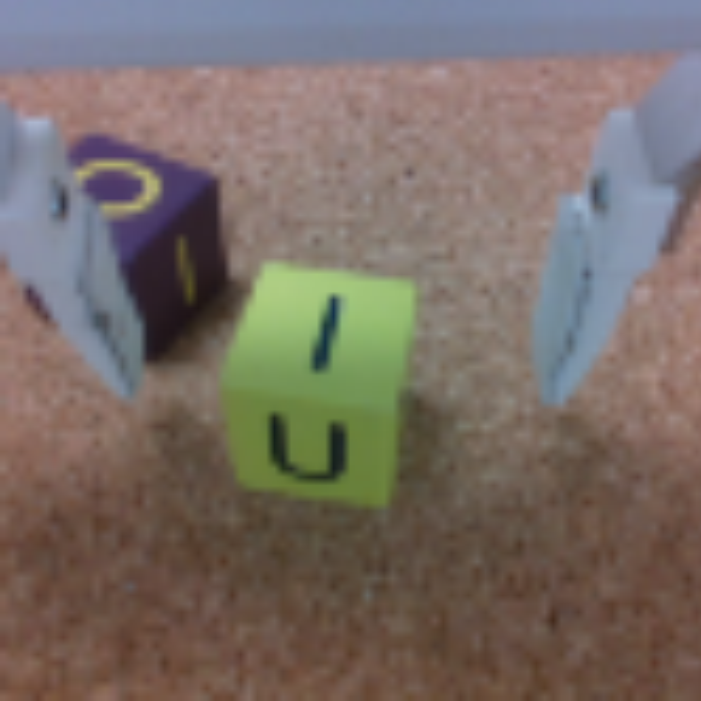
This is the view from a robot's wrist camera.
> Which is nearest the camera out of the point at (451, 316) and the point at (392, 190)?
the point at (451, 316)
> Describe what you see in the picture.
A yellow-green cube and a dark purple cube, both marked with characters, sit on a speckled brown surface between and behind two pale gripper fingers.
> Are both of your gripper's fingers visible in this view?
Yes, both fingers are visible.
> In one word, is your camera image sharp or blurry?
Blurry
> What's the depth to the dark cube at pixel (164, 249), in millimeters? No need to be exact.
213 millimetres
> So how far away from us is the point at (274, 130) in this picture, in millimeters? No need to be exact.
299 millimetres
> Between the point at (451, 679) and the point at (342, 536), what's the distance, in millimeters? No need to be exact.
39 millimetres
